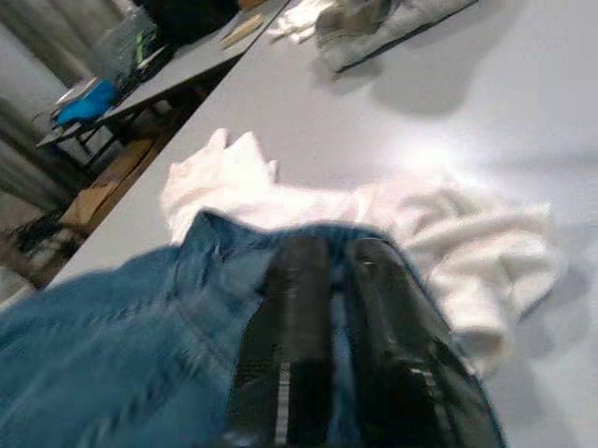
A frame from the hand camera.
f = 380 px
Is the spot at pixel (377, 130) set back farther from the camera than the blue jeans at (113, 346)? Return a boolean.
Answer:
true
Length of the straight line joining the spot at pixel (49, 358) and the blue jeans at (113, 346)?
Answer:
approx. 1.4 inches
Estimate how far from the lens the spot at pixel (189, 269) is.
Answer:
approx. 9.2 inches
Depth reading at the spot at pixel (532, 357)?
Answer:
approx. 6.3 inches
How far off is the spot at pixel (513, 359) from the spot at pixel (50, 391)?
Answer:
approx. 7.8 inches
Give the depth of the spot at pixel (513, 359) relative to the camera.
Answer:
approx. 6.4 inches
